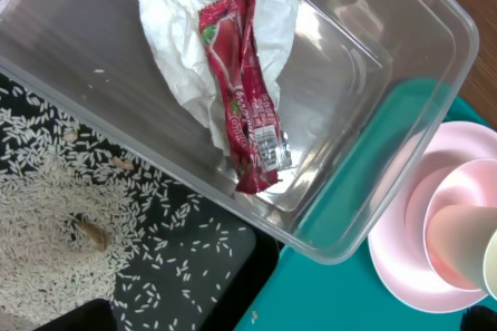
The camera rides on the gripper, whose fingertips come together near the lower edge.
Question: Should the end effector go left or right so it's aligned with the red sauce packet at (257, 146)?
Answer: left

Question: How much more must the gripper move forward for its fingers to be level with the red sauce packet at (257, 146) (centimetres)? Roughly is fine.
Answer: approximately 18 centimetres

